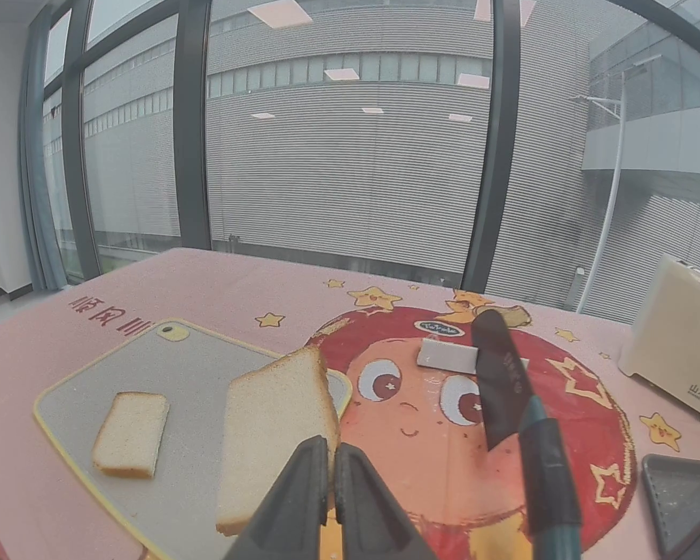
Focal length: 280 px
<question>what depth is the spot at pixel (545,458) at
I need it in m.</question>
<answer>About 0.114m</answer>
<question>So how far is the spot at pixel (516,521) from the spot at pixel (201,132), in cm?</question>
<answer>About 177.5cm</answer>
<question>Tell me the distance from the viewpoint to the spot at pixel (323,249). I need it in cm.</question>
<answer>About 139.5cm</answer>
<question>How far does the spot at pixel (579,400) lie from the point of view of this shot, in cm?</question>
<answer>About 23.5cm</answer>
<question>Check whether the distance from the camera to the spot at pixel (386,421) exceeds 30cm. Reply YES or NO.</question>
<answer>NO</answer>
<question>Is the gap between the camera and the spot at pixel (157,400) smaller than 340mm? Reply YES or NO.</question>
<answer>YES</answer>
